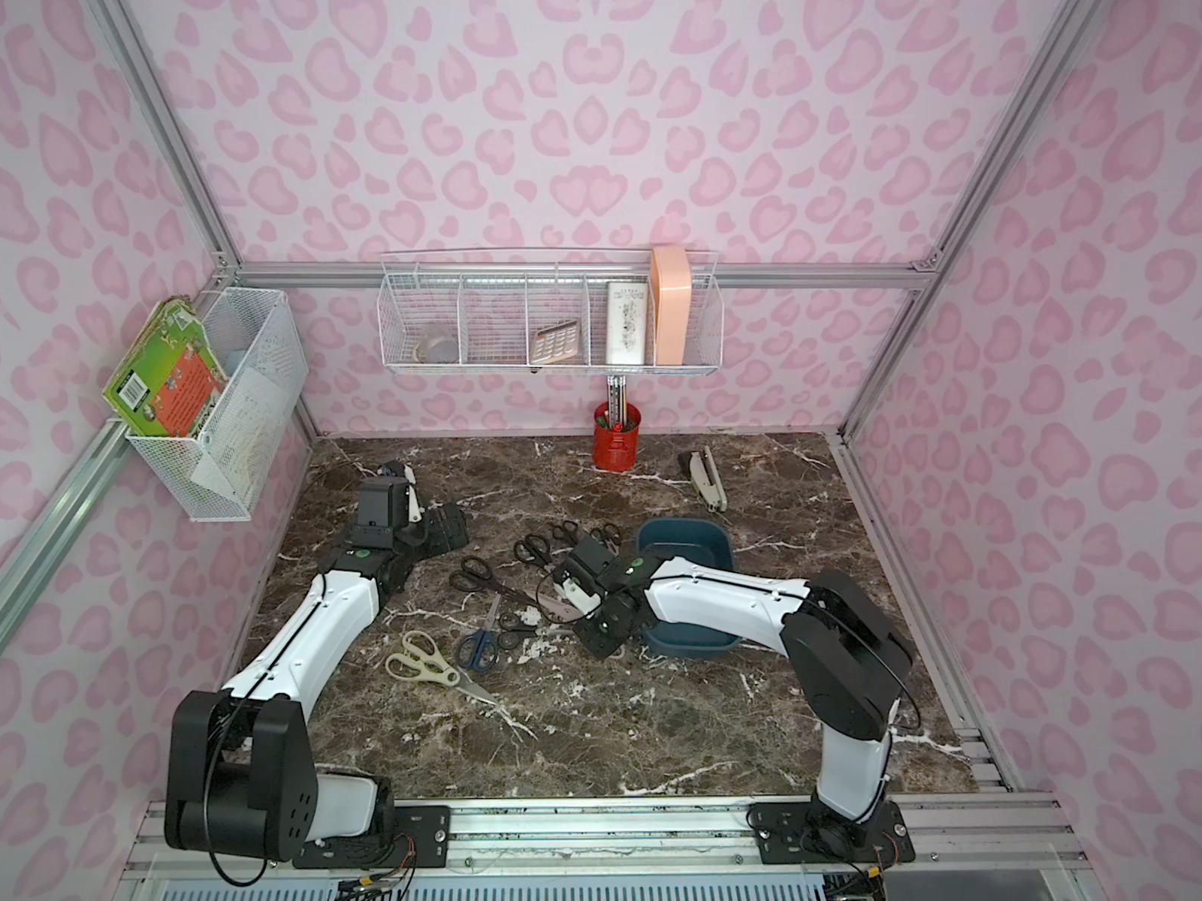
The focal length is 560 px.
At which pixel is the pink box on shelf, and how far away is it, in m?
(671, 263), 0.843 m
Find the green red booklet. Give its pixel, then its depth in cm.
(168, 382), 73.2 cm
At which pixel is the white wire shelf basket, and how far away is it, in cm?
(604, 311), 95.5 cm
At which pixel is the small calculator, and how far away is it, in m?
(561, 342), 0.952 m
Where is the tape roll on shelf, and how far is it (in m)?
(436, 348), 0.944 m
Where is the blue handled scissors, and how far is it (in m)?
(478, 652), 0.911 m
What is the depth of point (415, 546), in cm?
74.2
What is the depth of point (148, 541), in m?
0.80
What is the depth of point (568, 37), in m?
0.75
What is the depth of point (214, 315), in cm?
87.4
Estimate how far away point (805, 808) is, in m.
0.77
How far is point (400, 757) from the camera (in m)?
0.82
